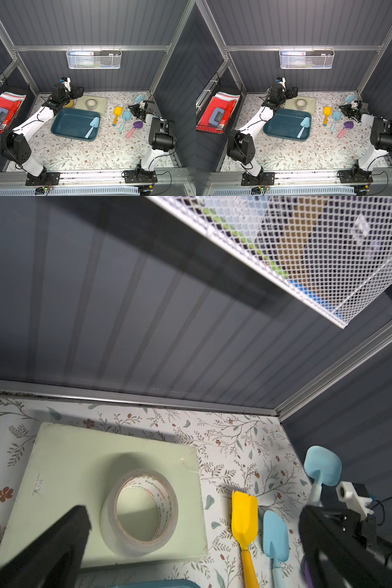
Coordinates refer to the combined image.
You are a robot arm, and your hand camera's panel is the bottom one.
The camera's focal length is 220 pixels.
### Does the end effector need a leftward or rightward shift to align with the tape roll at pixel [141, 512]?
Left

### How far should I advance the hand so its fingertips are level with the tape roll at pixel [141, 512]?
16 centimeters

